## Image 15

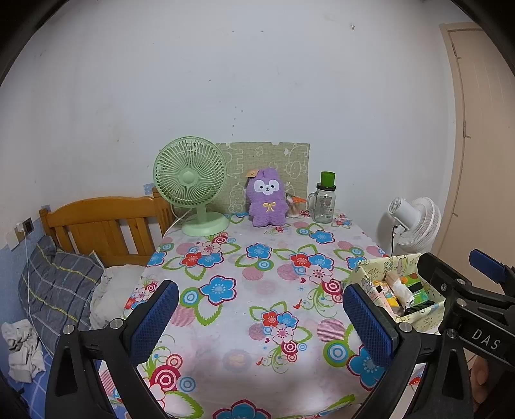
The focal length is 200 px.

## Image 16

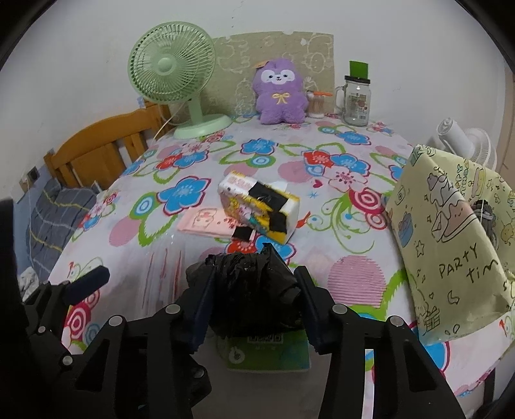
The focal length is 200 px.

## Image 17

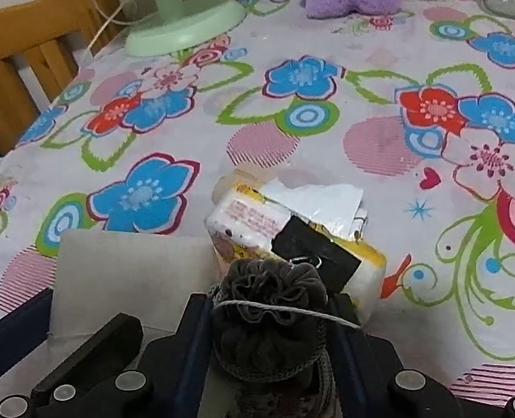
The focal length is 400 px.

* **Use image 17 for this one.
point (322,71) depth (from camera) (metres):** 0.343
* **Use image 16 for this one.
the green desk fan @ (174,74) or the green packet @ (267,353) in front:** green packet
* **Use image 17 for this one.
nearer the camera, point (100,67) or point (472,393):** point (472,393)
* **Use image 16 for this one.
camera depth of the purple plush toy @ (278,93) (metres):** 0.427
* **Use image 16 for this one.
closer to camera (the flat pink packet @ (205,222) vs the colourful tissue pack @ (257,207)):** colourful tissue pack
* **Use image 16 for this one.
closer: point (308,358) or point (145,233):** point (308,358)
